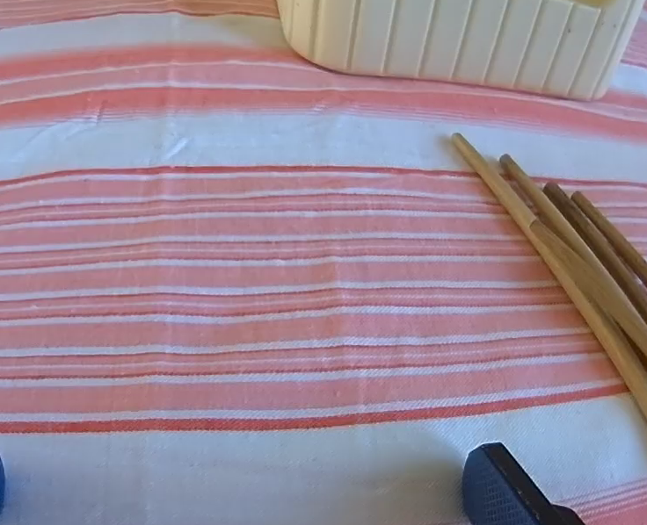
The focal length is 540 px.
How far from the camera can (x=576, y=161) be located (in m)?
0.19

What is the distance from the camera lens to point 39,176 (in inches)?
5.80

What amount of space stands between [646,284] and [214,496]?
0.468 ft

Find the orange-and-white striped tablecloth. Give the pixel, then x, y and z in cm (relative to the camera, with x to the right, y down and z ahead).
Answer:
(79, 260), at (-6.3, -0.1, 13.1)

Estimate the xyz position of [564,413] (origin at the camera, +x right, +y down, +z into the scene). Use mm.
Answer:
(61, 36, 123)

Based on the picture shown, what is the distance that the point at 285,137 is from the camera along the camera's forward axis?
0.560 ft

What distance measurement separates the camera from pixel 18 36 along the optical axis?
0.650ft

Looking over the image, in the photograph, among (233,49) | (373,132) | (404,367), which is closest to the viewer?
(404,367)

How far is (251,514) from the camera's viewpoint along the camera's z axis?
0.323 feet

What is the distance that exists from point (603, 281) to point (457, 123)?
3.05 inches

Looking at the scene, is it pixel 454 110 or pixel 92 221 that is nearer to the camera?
pixel 92 221

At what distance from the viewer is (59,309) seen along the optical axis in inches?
4.74

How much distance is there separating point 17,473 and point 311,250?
0.09m

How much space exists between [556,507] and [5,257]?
142 mm

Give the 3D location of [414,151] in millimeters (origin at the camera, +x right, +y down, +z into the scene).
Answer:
(31, -37, 176)

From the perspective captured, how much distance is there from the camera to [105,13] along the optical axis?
0.21 m

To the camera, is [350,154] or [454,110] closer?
[350,154]

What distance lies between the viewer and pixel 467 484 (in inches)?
4.13
